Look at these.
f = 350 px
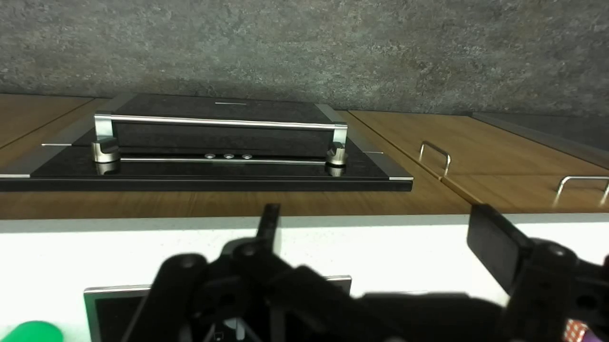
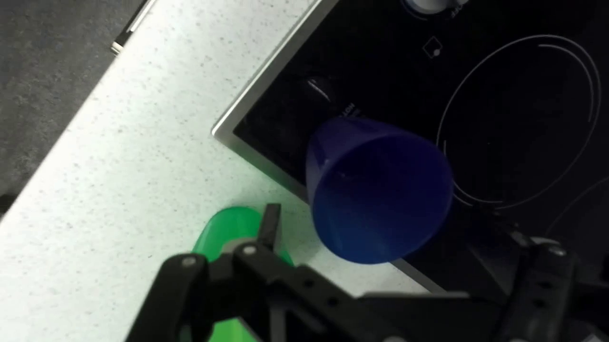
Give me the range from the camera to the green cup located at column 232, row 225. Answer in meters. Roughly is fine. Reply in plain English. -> The green cup located at column 232, row 225 is at a depth of 0.23 m.
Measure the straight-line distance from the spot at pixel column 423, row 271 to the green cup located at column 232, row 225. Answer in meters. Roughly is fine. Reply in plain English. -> The estimated distance from the green cup located at column 232, row 225 to the spot at pixel column 423, row 271 is 0.19 m.
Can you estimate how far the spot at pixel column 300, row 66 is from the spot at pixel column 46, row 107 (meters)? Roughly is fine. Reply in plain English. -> A straight line from the spot at pixel column 46, row 107 to the spot at pixel column 300, row 66 would be 1.11 m long.
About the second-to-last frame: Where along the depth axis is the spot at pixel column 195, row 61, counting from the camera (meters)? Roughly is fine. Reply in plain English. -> Seen from the camera, the spot at pixel column 195, row 61 lies at a depth of 1.13 m.
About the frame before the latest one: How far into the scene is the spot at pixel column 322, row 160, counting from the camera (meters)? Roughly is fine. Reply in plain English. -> From the lens, the spot at pixel column 322, row 160 is about 0.61 m away.
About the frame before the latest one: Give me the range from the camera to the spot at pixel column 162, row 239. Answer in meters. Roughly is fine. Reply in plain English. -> The distance between the camera and the spot at pixel column 162, row 239 comes out to 0.37 m.
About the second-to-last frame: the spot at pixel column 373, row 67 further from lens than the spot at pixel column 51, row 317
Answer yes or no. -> Yes.
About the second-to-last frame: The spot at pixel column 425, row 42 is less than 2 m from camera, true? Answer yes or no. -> Yes.
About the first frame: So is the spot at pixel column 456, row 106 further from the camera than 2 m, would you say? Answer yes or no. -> No.
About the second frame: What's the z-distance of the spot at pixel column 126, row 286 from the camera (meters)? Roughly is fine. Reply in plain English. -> Measured from the camera, the spot at pixel column 126, row 286 is 0.27 m away.
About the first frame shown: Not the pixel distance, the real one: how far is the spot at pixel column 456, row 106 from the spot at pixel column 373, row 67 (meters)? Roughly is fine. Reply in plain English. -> Between the spot at pixel column 456, row 106 and the spot at pixel column 373, row 67, the distance is 0.38 m.
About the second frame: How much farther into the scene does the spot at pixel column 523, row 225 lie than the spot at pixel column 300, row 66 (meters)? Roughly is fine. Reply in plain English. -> The depth offset of the spot at pixel column 523, row 225 relative to the spot at pixel column 300, row 66 is 0.09 m.
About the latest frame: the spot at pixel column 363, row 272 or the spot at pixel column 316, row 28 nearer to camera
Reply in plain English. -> The nearer to the camera, of the spot at pixel column 363, row 272 and the spot at pixel column 316, row 28, is the spot at pixel column 316, row 28.
